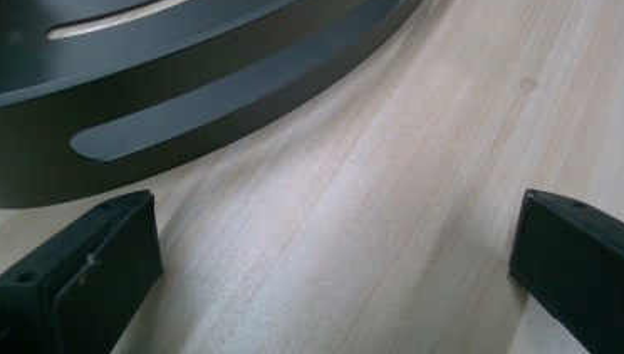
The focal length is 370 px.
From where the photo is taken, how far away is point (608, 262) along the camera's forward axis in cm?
6.5

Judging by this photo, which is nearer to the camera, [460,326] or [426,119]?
[460,326]

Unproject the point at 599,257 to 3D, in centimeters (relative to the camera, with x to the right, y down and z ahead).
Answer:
(5.1, 1.4, 6.6)

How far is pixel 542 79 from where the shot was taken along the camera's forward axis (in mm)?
131

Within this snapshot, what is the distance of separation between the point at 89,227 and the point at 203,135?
0.048 m

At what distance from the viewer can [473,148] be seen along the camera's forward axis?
4.61 inches

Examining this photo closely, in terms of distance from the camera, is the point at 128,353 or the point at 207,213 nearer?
the point at 128,353

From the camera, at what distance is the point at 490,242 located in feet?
0.340

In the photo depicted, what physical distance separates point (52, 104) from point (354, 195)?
0.253 feet

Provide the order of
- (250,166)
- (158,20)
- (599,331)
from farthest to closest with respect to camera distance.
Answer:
(158,20) > (250,166) > (599,331)

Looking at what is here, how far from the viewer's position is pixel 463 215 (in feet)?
0.350

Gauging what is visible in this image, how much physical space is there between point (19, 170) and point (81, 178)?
0.014 metres

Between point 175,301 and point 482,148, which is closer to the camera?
point 175,301

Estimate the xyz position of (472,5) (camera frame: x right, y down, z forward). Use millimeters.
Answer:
(64, -68, 147)

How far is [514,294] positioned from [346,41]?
0.098 meters

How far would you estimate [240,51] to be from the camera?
8.5 cm

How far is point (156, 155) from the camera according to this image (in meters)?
0.102

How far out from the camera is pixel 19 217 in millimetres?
99

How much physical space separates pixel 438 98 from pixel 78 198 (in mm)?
117

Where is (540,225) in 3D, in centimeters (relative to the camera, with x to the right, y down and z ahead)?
(4.9, 1.0, 7.9)

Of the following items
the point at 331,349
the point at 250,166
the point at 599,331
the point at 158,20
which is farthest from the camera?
the point at 158,20

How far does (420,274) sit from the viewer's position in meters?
0.099

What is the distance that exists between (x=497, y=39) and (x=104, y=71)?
13.4 centimetres
